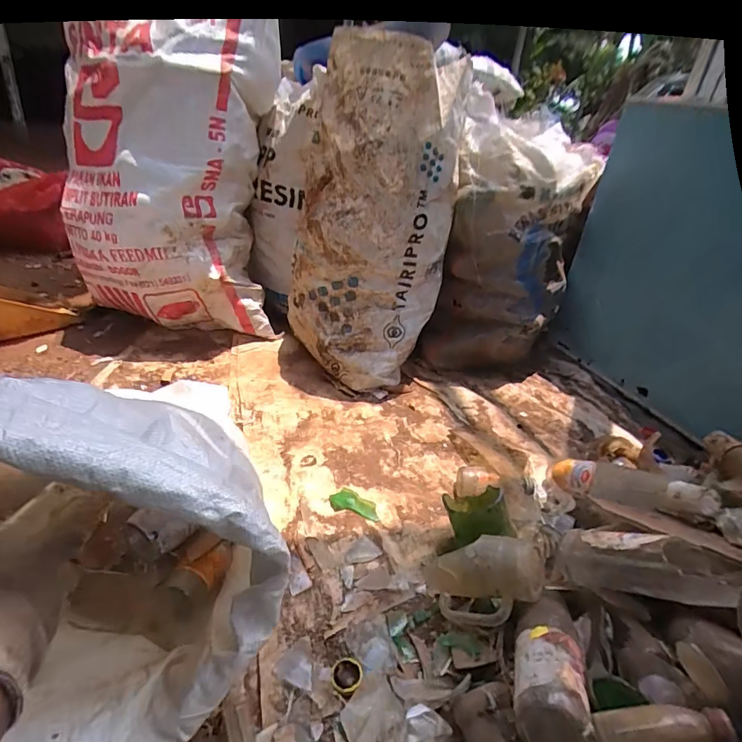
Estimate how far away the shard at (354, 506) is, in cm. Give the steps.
Opposite edges: (329, 498), (376, 511)
Real span ≈ 7.7 cm
Apparent span = sqrt((376 - 329)^2 + (511 - 498)^2) = 49 px
Focal length ≈ 450 px
Distance from the camera = focal length * real span / apparent span = 450 * 7.7 / 49 = 70.7 cm
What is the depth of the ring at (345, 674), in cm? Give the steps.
Opposite edges: (346, 657), (346, 695)
Real span ≈ 4.2 cm
Apparent span = 695 - 657 = 38 px
Distance from the camera = focal length * real span / apparent span = 450 * 4.2 / 38 = 49.7 cm
